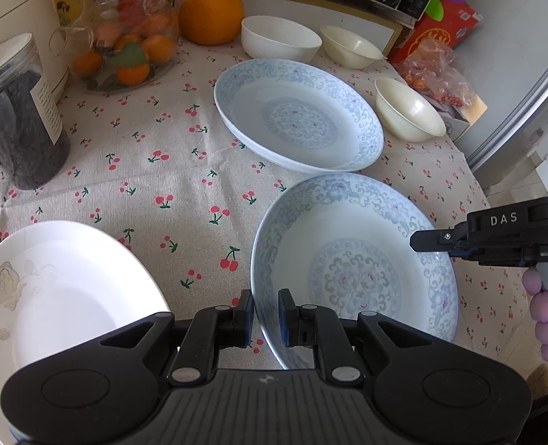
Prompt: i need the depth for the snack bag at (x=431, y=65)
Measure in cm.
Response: approx. 58.4 centimetres

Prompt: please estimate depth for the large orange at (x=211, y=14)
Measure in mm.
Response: approx. 275 millimetres

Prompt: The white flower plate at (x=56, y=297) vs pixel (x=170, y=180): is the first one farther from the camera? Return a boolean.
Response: false

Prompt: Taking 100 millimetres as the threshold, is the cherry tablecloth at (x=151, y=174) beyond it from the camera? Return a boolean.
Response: true

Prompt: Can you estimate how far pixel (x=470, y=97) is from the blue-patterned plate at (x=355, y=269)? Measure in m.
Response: approx. 0.724 metres

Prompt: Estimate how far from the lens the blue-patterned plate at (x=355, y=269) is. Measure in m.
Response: approx. 0.201 metres

